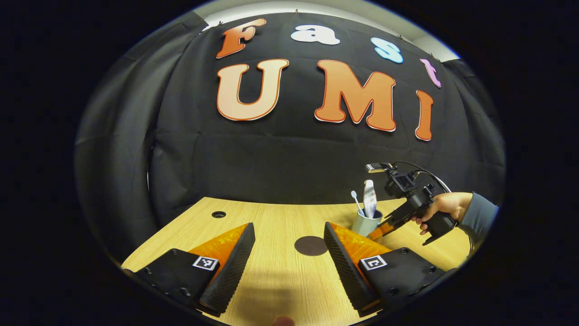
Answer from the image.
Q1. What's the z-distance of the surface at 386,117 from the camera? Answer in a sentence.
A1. The z-distance from the camera to the surface at 386,117 is 20.9 in.

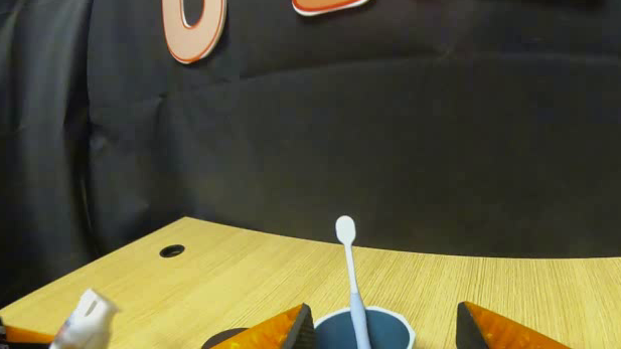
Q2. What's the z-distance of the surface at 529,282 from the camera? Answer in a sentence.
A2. The z-distance from the camera to the surface at 529,282 is 12.2 in.

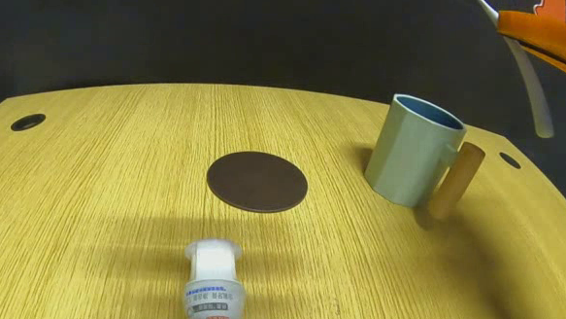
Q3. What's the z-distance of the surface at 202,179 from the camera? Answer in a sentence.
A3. The z-distance from the camera to the surface at 202,179 is 12.6 in.

